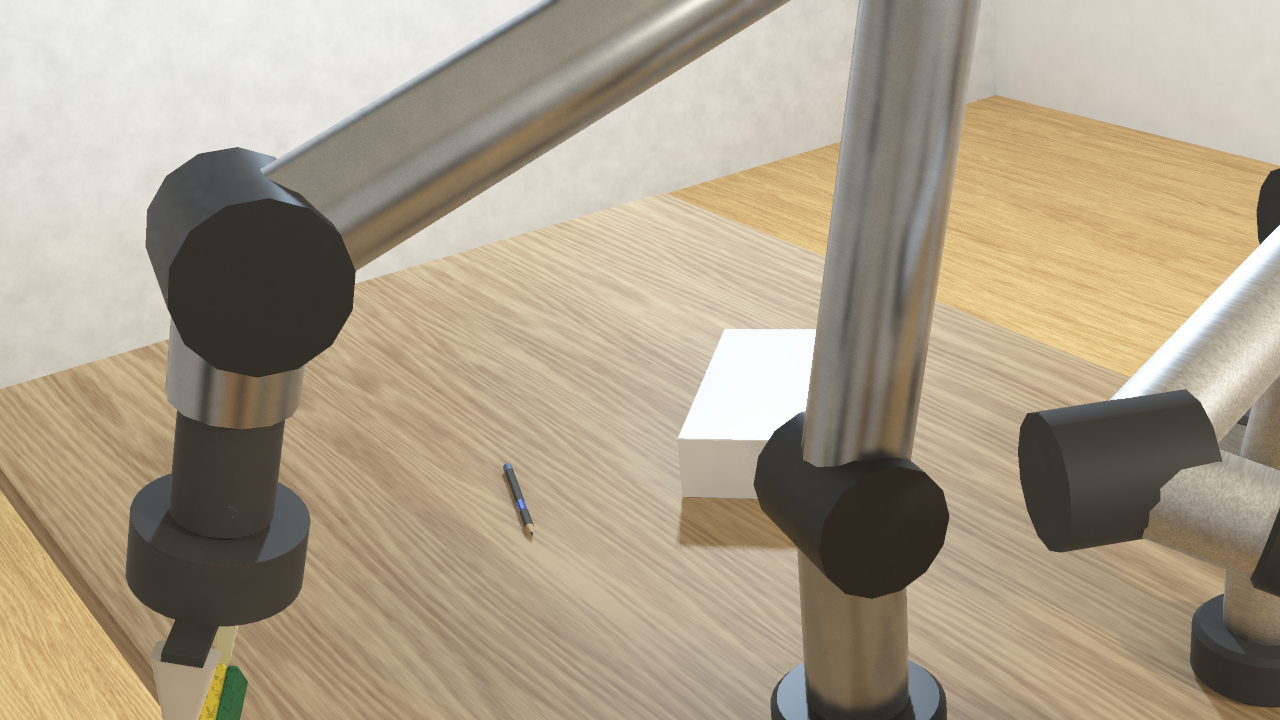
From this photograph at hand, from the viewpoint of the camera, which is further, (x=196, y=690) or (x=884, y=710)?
(x=884, y=710)

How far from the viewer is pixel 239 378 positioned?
77.0cm

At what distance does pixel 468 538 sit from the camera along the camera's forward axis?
1329mm

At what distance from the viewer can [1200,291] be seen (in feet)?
12.838

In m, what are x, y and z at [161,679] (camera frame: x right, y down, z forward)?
(-0.220, 0.147, 0.802)

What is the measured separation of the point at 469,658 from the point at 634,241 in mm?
798

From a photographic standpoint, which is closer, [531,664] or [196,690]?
[196,690]

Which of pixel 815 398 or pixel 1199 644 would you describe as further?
pixel 1199 644

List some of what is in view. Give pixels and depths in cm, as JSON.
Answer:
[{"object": "pencil", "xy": [518, 498], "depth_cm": 136.7}]

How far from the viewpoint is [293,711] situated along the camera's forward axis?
1140mm

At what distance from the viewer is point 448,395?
1572 millimetres

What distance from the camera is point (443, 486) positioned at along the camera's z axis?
1.411 m

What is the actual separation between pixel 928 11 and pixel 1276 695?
0.479 metres

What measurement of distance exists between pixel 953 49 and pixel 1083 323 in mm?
3046

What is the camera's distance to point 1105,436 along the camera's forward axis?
2.544 feet

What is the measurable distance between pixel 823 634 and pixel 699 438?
0.355 m

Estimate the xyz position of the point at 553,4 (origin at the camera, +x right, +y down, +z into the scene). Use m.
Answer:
(-0.039, -0.162, 0.794)

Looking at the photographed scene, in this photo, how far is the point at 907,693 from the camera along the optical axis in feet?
3.384
